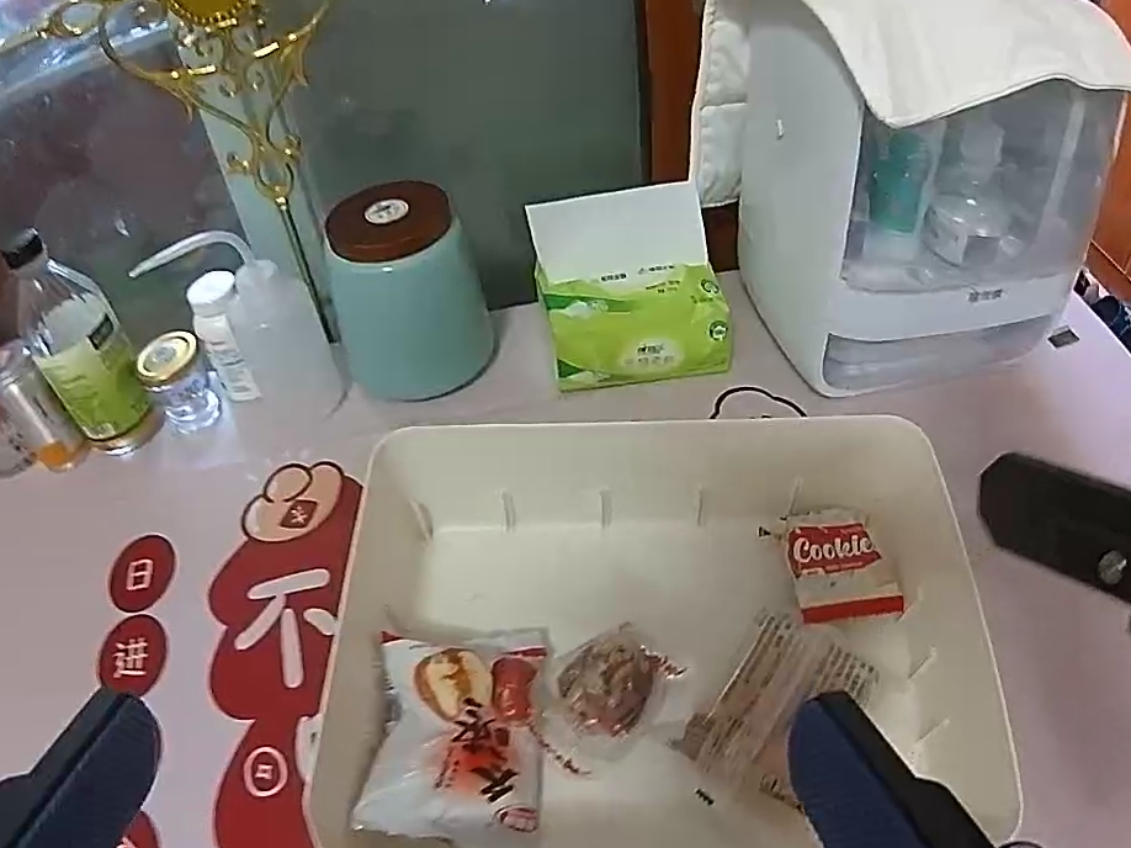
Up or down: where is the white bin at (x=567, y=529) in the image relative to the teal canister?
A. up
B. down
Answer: B
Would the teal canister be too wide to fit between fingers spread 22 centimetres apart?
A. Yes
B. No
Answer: B
